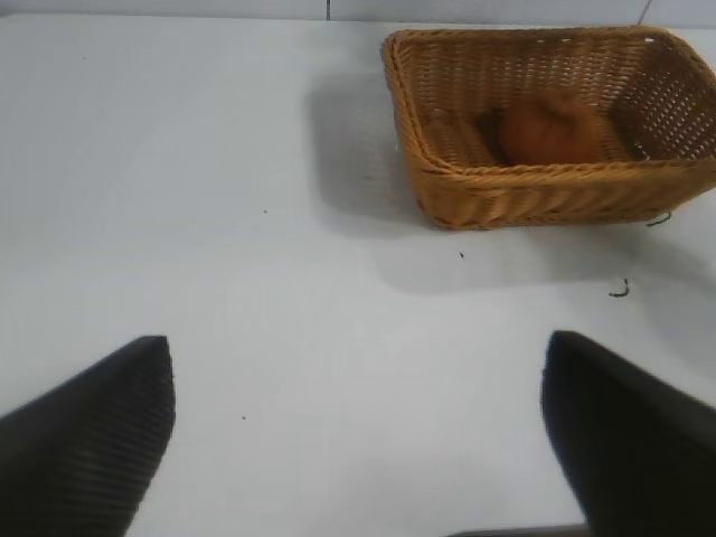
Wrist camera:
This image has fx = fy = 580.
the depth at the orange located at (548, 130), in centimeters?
approx. 49.1 cm
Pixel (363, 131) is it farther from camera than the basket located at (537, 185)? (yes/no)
yes
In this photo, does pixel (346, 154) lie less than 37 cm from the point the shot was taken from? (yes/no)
no
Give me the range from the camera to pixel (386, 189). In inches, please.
approx. 20.0 in
